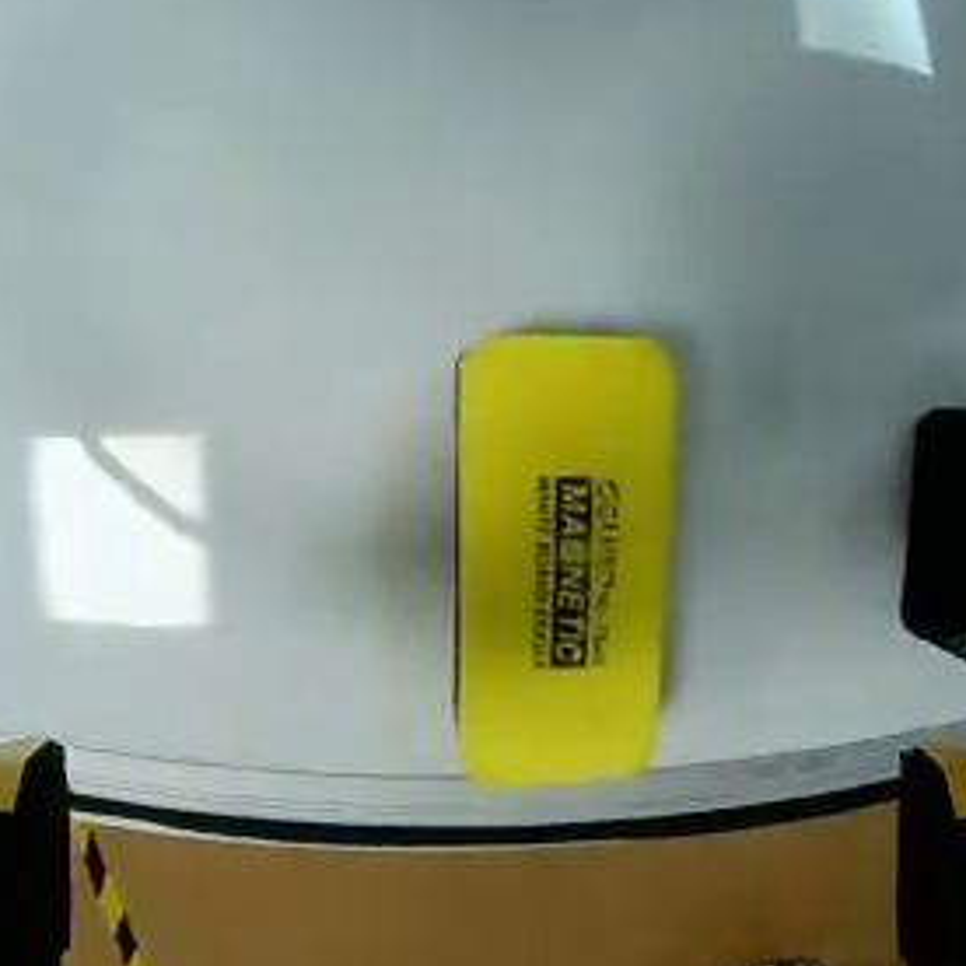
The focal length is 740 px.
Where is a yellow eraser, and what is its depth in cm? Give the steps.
Pixel: (561, 414)
Edge pixels: (460, 558), (666, 558)
Size in pixels = 666 - 460 = 206 px
True size ≈ 4.8 cm
Depth = focal length · true size / size in pixels = 740 · 4.8 / 206 = 17.2 cm
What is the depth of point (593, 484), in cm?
16.5
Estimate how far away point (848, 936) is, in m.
1.089
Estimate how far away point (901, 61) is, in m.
0.189
